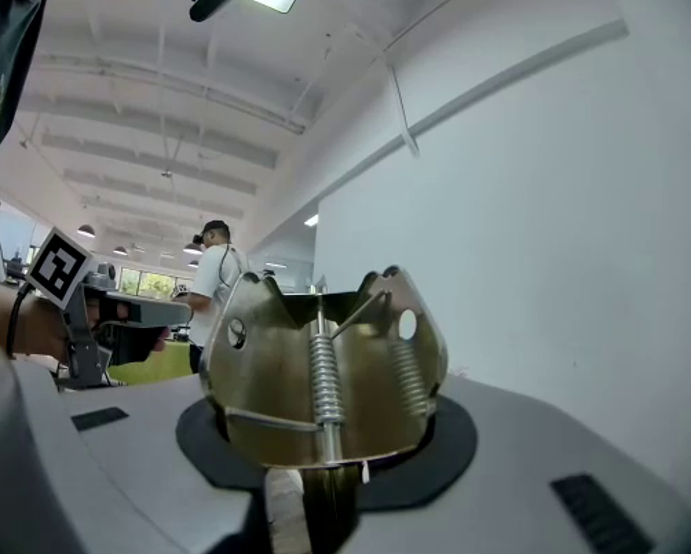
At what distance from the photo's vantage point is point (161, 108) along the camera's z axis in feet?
5.194

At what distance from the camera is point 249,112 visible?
1.866 metres

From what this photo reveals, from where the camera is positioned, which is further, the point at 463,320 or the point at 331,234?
the point at 331,234

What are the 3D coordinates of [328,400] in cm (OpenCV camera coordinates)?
(-0.7, 5.2, 8.2)

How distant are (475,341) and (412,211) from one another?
652mm

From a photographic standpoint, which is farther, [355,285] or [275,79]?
[275,79]

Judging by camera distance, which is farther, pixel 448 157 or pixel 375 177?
pixel 375 177

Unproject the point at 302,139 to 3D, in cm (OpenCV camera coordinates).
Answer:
(-54.6, -177.4, 230.5)

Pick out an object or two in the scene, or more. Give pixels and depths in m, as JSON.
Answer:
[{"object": "brass spring clip", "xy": [324, 365], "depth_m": 0.096}]

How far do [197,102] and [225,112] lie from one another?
41.5cm

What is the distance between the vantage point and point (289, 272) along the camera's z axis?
199.58 inches

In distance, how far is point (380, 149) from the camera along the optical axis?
1.137 m

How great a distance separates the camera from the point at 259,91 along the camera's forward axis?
5.345 ft

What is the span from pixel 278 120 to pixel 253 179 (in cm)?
214.0

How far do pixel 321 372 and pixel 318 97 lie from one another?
9.219ft

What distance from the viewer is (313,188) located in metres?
1.811

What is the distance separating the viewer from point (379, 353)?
0.295 ft

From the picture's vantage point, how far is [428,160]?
92.0 cm
